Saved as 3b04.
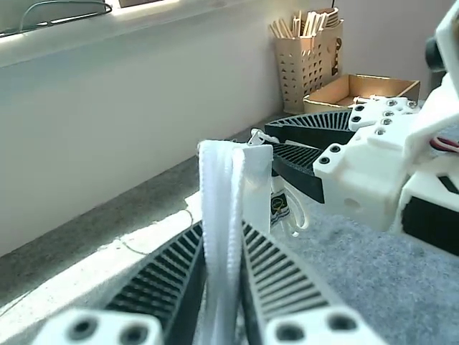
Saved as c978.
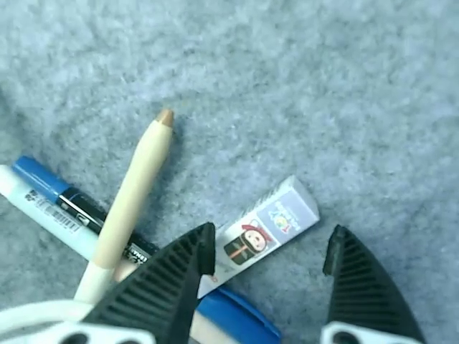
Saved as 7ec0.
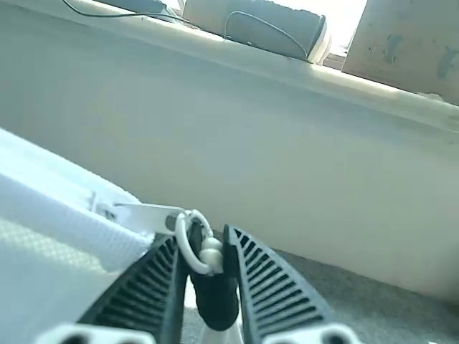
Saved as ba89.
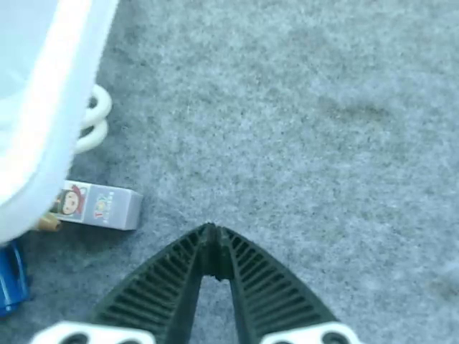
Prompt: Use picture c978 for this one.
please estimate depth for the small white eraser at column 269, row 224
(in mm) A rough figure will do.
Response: The camera depth at the small white eraser at column 269, row 224 is 115 mm.

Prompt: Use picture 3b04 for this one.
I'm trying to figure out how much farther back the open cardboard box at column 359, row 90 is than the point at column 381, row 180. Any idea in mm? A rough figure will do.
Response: Seen from the camera, the open cardboard box at column 359, row 90 lies further off than the point at column 381, row 180 by about 557 mm.

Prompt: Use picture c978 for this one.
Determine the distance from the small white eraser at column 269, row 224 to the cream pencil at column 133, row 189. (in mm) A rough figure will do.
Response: A straight line from the small white eraser at column 269, row 224 to the cream pencil at column 133, row 189 would be 52 mm long.

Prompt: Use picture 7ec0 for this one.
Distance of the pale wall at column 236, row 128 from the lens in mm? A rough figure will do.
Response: The pale wall at column 236, row 128 has a depth from the camera of 518 mm.

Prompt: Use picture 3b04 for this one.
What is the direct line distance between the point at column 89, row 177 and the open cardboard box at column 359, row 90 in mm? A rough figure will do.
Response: The distance of the point at column 89, row 177 from the open cardboard box at column 359, row 90 is about 585 mm.

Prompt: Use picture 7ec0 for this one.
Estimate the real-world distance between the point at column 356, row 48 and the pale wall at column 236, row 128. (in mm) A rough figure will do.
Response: Measured in 3D, the distance from the point at column 356, row 48 to the pale wall at column 236, row 128 is 239 mm.

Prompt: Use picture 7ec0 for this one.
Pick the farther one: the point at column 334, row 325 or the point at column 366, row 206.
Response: Between the point at column 334, row 325 and the point at column 366, row 206, the greater distance from the camera belongs to the point at column 366, row 206.

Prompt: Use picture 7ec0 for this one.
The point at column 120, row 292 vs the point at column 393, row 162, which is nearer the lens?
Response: Of the point at column 120, row 292 and the point at column 393, row 162, the camera is closer to the point at column 120, row 292.

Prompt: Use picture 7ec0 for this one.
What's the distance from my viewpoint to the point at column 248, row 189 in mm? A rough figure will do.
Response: The estimated depth of the point at column 248, row 189 from the camera is 554 mm.

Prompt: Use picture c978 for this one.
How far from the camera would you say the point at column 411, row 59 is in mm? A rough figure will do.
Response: The distance from the camera to the point at column 411, row 59 is 105 mm.

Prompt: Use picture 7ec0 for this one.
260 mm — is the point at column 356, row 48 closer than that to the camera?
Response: nope

